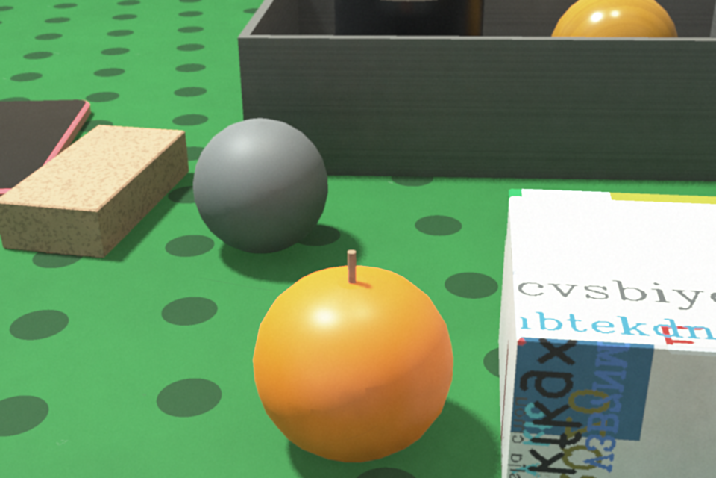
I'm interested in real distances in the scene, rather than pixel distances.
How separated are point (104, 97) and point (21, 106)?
0.196 feet

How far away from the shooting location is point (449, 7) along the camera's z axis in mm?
498

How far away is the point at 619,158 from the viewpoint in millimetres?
485

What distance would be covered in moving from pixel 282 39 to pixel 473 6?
0.372ft

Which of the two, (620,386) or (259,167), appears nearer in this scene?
(620,386)

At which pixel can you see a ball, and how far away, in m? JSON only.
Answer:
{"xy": [260, 186], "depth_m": 0.383}

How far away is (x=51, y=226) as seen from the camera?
1.359 feet

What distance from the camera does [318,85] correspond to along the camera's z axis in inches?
18.82

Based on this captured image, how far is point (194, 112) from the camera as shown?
597mm

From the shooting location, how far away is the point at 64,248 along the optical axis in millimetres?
418

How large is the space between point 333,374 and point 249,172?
0.14 metres

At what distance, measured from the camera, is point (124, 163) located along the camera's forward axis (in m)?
0.45

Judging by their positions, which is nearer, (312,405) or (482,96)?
(312,405)

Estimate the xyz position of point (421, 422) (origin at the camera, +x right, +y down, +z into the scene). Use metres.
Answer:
(0.019, 0.054, 0.273)

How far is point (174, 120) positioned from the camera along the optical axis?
0.58m

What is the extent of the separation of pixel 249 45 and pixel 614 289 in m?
0.27

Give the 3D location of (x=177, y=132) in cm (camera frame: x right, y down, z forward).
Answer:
(-9.7, -5.7, 49.2)

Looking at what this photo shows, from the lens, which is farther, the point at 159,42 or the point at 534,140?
the point at 159,42
